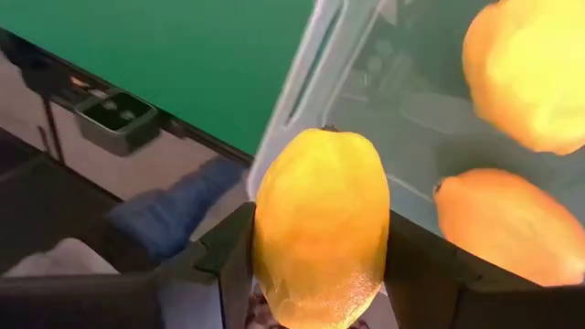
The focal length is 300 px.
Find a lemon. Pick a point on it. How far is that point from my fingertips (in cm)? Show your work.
Where the fingertips would meet: at (322, 217), depth ≈ 10.9 cm
Lemon: at (319, 224), depth ≈ 8.5 cm
Forward = object depth − fingertip depth = 8.5 − 10.9 = -2.4 cm
Right of the fingertips ≈ -0.3 cm
Down from the fingertips ≈ -0.2 cm
Straight-line distance = √(forward² + right² + down²) = √((-2.4)² + (-0.3)² + (-0.2)²) = 2.4 cm
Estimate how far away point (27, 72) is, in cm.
29.4
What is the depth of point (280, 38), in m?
0.185
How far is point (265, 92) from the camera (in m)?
0.208
